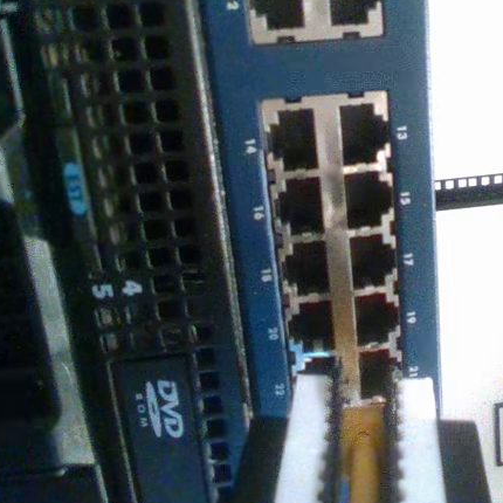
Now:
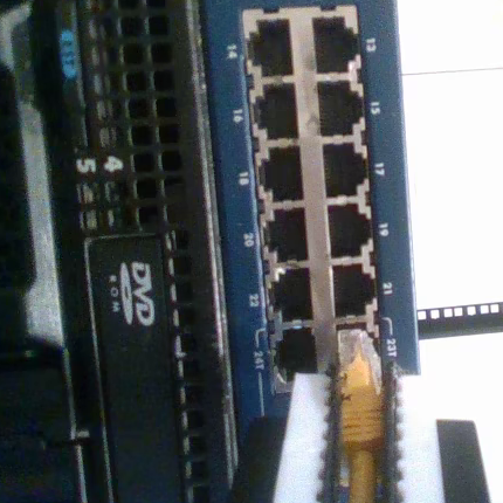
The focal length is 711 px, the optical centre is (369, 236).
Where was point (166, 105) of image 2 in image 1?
[185, 225]
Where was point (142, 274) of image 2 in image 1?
[168, 391]
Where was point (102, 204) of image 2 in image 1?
[122, 326]
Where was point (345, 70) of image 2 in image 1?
[374, 160]
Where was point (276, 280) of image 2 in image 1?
[302, 369]
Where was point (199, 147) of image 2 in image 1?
[222, 265]
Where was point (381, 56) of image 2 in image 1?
[414, 144]
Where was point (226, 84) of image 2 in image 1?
[245, 181]
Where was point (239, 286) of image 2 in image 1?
[264, 378]
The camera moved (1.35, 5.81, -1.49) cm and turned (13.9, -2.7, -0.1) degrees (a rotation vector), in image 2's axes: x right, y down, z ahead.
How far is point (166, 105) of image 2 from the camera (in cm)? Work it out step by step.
In image 1: (185, 225)
Lens distortion: small
With the camera's turn undone = (185, 225) rotated by (-13.9, 2.7, 0.1) degrees = (216, 399)
Parallax in y = 399 - 105 = 294 px
Pixels from centre = 399 - 236 = 163 px
Depth = (focal length * move down - pixels from centre * move ahead) / parallax = (711 * 5.81 - 163 * (-1.49)) / 294 = (4130.91 - (-242.87)) / 294 = 4373.78 / 294 = 14.9 cm
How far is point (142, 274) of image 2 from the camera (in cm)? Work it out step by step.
In image 1: (168, 391)
Lens distortion: small
With the camera's turn undone = (168, 391) rotated by (-13.9, 2.7, 0.1) degrees = (187, 582)
Parallax in y = 582 - 274 = 308 px
Pixels from centre = 582 - 236 = 346 px
Depth = (focal length * move down - pixels from centre * move ahead) / parallax = (711 * 5.81 - 346 * (-1.49)) / 308 = (4130.91 - (-515.54)) / 308 = 4646.45 / 308 = 15.1 cm
